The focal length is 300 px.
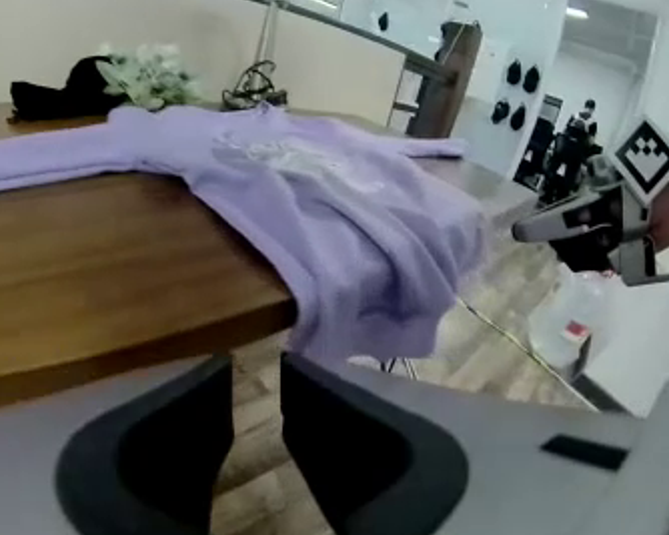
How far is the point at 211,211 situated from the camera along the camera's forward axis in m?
0.214

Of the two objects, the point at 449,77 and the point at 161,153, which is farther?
the point at 449,77

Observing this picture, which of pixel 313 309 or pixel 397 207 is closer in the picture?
pixel 313 309

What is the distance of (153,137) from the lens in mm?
250

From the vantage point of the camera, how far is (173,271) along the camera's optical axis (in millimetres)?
153

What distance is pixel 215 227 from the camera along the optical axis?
0.199m

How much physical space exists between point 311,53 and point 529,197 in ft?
2.077

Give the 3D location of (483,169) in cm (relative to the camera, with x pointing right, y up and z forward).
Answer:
(36.6, 22.0, 70.0)

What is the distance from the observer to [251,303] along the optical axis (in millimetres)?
157

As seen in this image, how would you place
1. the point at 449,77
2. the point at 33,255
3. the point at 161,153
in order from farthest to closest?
1. the point at 449,77
2. the point at 161,153
3. the point at 33,255

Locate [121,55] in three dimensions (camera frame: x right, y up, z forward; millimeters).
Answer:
(-342, 352, 338)

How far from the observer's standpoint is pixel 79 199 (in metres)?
0.170

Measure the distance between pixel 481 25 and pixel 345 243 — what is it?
3842 millimetres

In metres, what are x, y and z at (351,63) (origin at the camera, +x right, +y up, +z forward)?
(0.080, 0.608, 0.800)

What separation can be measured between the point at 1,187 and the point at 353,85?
0.945 meters

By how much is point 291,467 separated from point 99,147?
32.60 inches

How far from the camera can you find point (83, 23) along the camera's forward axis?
0.303m

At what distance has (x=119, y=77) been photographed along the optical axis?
0.308 metres

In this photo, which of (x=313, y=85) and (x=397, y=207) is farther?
(x=313, y=85)

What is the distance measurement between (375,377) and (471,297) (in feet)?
5.779

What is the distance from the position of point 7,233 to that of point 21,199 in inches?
1.87

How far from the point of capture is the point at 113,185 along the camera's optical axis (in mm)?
199

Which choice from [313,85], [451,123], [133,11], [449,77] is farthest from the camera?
[451,123]
